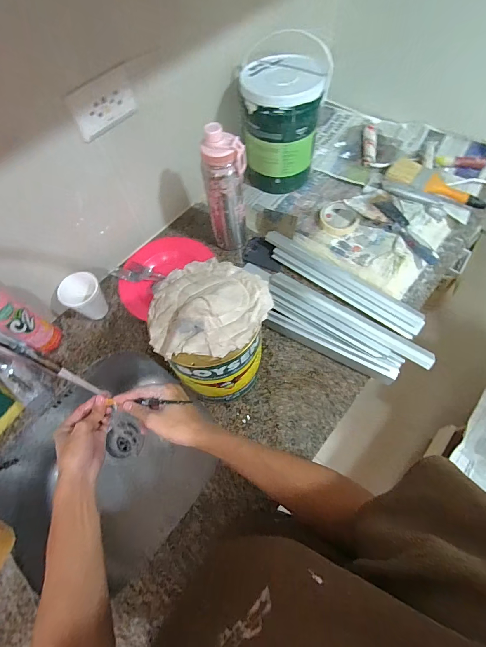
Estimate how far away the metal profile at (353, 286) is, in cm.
67.1
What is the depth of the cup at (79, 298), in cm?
66.3
